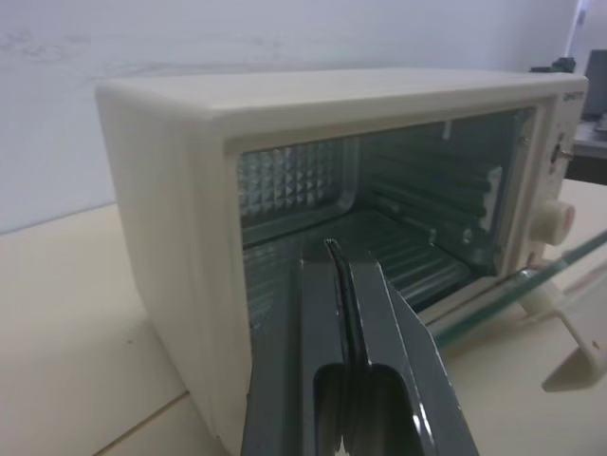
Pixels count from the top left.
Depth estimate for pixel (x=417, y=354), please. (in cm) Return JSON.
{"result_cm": 6.2}
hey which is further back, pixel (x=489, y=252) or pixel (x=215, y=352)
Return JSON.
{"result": "pixel (x=489, y=252)"}
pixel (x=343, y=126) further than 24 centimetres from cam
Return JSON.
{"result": false}
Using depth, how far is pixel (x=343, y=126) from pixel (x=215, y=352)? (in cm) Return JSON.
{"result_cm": 10.6}
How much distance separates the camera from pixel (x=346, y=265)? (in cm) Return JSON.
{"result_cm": 7.7}
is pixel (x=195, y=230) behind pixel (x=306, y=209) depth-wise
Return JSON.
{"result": false}
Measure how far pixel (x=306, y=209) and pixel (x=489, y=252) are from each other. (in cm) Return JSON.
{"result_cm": 18.6}
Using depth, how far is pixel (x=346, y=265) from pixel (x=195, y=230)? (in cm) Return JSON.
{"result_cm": 7.5}
